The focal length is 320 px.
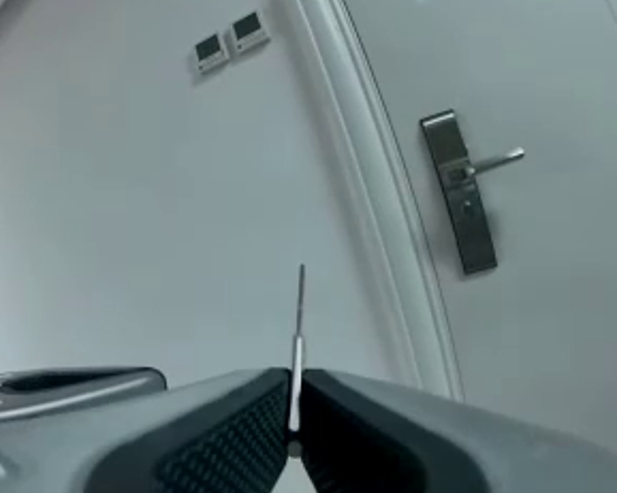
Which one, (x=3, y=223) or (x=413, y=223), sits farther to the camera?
(x=3, y=223)

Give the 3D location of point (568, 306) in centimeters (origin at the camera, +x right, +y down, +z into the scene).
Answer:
(55.1, 14.0, 58.6)

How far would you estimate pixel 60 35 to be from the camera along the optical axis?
2.549ft

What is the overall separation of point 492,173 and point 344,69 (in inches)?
14.30

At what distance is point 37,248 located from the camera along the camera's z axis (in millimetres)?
961

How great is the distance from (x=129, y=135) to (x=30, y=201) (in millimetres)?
559

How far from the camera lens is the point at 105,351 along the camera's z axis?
0.947 m

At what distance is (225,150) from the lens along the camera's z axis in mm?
704

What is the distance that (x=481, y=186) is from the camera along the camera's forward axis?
59.0 cm

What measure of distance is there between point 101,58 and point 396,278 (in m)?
1.000

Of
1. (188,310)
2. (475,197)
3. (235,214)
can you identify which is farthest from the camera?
(188,310)

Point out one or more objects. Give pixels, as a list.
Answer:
- key (297, 342)

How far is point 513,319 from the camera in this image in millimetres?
624

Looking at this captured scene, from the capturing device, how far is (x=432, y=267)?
2.132 ft

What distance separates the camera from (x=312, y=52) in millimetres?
597

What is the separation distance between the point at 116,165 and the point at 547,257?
107.4 cm

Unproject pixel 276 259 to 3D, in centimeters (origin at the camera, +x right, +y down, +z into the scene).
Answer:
(-7.2, 2.9, 72.4)

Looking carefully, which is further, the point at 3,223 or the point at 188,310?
the point at 3,223
